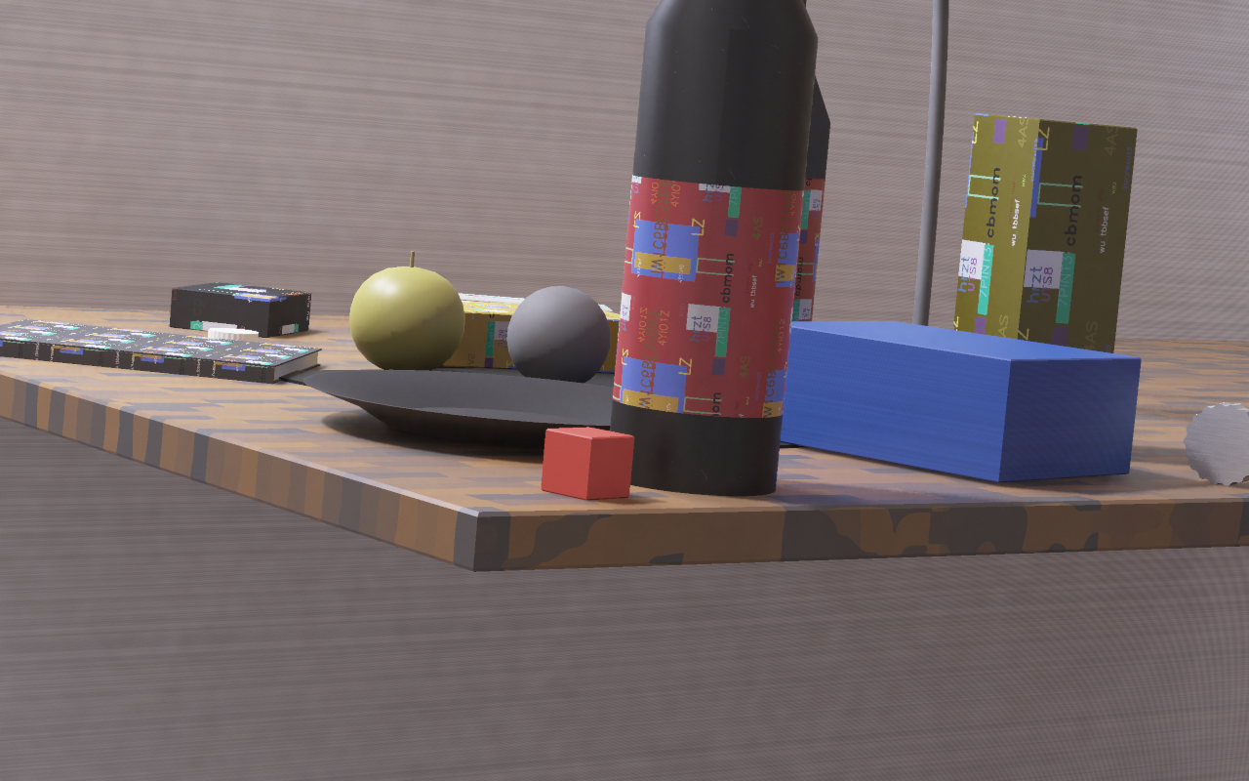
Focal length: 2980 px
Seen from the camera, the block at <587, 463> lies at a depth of 1.43 meters.
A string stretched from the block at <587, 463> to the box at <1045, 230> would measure 0.47 meters.
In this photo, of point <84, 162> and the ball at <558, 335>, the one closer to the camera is the ball at <558, 335>.
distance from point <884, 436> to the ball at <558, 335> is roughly 0.28 meters
